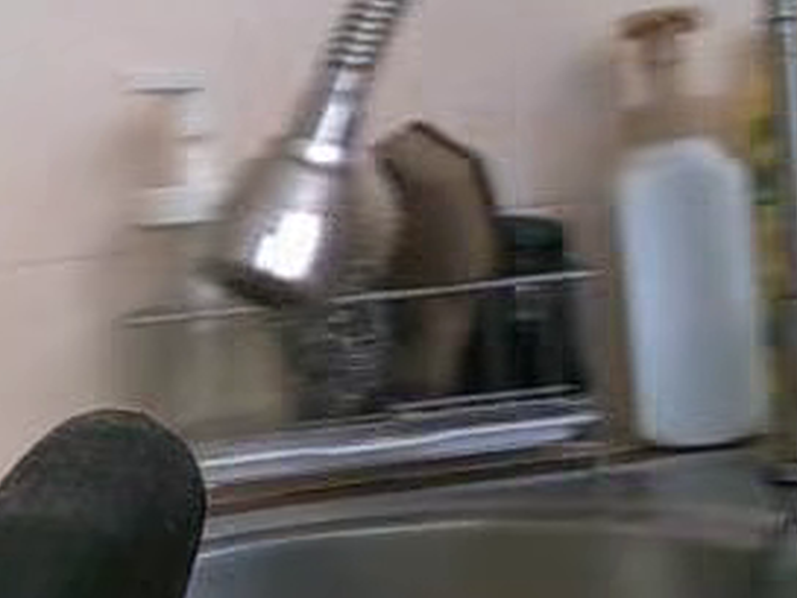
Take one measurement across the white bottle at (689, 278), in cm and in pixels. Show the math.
Physical size ≈ 19.4 cm
Edges: (667, 9), (704, 445)
Apparent size = sqrt((704 - 667)^2 + (445 - 9)^2) = 438 px
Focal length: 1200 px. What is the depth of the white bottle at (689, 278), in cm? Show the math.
Depth = focal length * physical size / apparent size = 1200 * 19.4 / 438 = 53.2 cm
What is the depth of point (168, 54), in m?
0.56
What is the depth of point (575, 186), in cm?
56.8
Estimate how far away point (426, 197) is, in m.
0.50
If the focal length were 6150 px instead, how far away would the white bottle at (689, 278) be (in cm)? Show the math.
Depth = focal length * physical size / apparent size = 6150 * 19.4 / 438 = 272.4 cm
